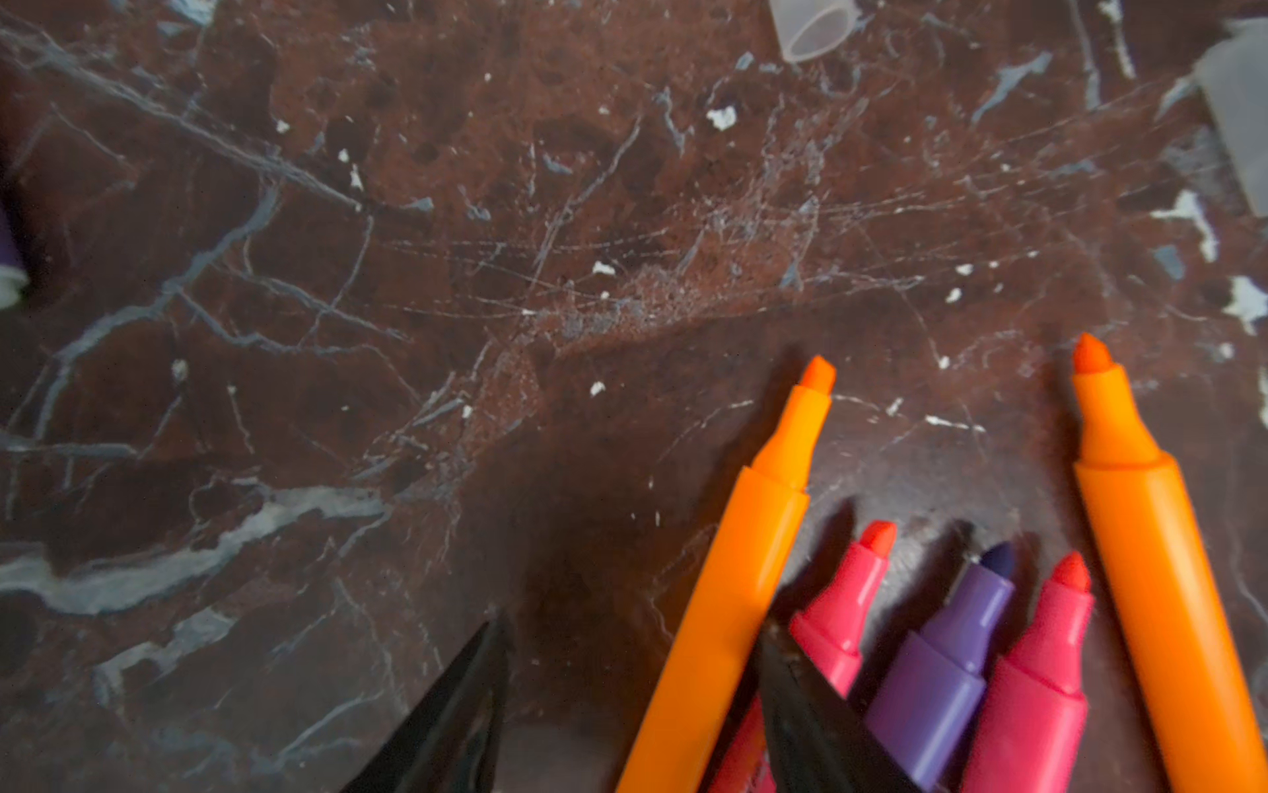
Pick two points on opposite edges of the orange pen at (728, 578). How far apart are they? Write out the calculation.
Real size ≈ 1.5 cm
Endpoints: (703, 568), (773, 596)
Size in the image = √((773 − 703)² + (596 − 568)²) = 75 px
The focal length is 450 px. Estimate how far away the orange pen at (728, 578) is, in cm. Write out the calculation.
Distance = focal length × real size / size in the image = 450 × 1.5 / 75 = 9.0 cm
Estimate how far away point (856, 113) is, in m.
0.10
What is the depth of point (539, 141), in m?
0.10
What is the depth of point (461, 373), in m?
0.10
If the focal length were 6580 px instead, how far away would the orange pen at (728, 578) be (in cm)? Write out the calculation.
Distance = focal length × real size / size in the image = 6580 × 1.5 / 75 = 131.6 cm
